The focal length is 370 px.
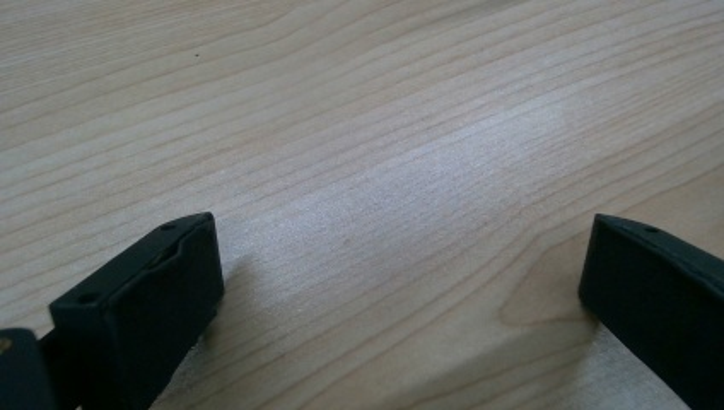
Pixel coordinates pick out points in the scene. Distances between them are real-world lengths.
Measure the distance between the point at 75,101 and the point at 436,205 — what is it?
0.406 feet

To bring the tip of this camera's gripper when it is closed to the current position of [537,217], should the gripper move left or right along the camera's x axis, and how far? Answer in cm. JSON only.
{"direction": "right", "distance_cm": 4.0}

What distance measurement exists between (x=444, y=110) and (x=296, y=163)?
2.02 inches

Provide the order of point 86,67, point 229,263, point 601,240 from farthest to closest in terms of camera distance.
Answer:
point 86,67, point 229,263, point 601,240

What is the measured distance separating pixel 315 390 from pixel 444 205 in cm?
5.9

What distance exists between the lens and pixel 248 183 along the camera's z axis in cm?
11.0

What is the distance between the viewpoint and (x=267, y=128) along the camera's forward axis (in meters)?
0.119

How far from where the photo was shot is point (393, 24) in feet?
0.455

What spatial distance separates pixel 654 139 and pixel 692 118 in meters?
0.017

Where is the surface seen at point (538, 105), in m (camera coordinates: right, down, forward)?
(0.059, -0.033, 0.123)

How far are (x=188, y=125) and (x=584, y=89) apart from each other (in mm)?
133

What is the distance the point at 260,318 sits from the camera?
9.4 centimetres

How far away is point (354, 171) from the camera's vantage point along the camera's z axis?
4.41 inches

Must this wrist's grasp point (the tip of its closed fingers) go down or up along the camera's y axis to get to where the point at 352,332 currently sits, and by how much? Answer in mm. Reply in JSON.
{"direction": "down", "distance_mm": 24}

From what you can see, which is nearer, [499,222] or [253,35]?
[499,222]

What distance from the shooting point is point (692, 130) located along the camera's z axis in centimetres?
11.8

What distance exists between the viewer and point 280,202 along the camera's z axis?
108 mm

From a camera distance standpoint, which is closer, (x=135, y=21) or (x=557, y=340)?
(x=557, y=340)

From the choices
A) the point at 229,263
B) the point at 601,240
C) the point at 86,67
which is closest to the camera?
the point at 601,240

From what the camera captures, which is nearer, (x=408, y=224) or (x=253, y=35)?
(x=408, y=224)

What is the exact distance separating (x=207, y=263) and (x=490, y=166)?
8.3 cm

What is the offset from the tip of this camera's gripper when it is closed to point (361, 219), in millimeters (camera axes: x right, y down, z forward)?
(-10, -3, -8)

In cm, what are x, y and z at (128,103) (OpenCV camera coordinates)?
(-7.8, -3.4, 12.3)

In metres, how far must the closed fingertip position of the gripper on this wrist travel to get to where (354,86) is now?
0.051

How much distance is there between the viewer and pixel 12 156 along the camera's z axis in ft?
0.376

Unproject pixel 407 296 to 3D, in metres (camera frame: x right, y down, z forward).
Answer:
(0.012, 0.024, 0.096)

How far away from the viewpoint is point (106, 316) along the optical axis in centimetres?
5.3
